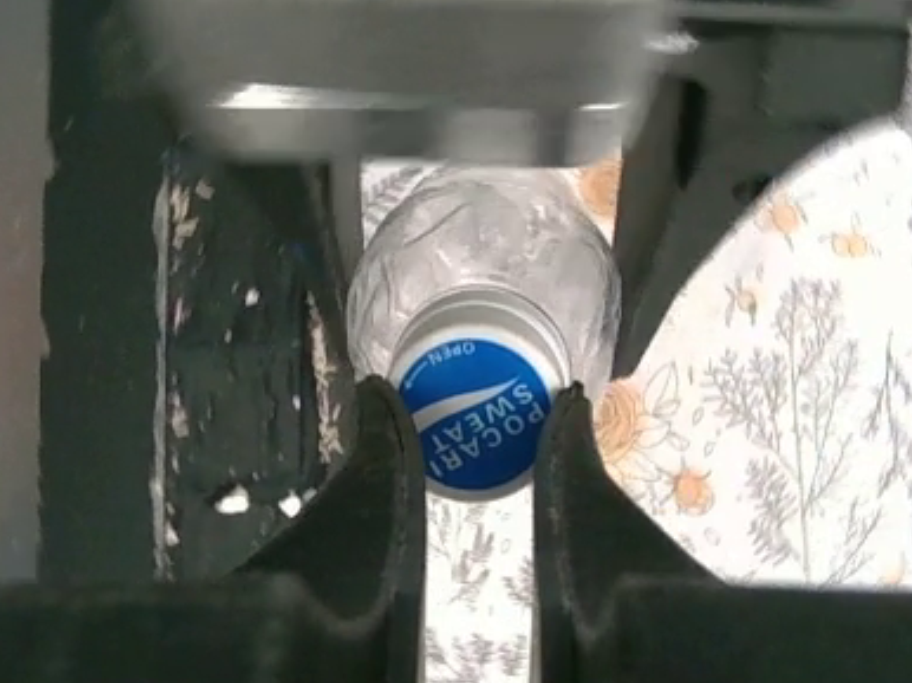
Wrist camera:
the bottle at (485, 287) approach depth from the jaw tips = 2.7 centimeters
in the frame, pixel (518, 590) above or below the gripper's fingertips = below
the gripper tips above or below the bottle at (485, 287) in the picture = below
